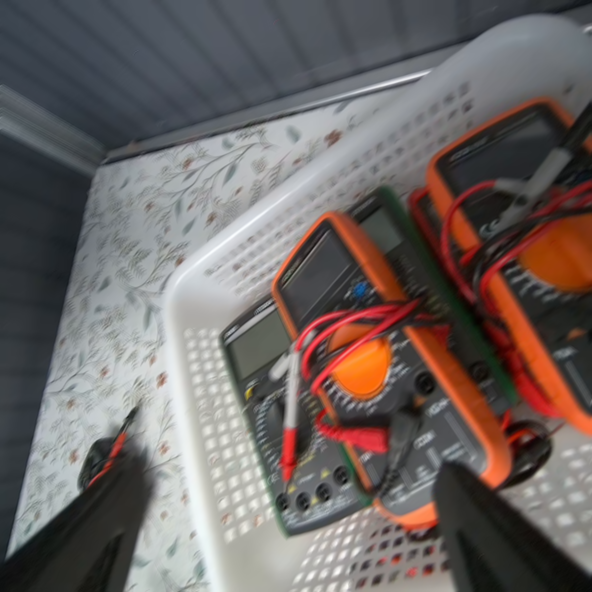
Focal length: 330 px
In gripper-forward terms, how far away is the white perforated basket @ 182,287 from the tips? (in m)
0.223 m along the approach axis.

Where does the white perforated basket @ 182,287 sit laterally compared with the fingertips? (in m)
My estimate is 0.108 m to the left.

